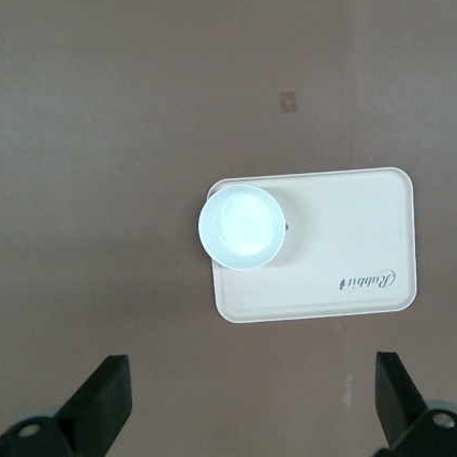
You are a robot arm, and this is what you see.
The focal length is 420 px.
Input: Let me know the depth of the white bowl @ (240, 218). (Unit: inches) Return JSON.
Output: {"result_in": 23.7}
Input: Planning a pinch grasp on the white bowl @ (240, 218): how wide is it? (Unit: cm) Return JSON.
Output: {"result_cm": 12.0}
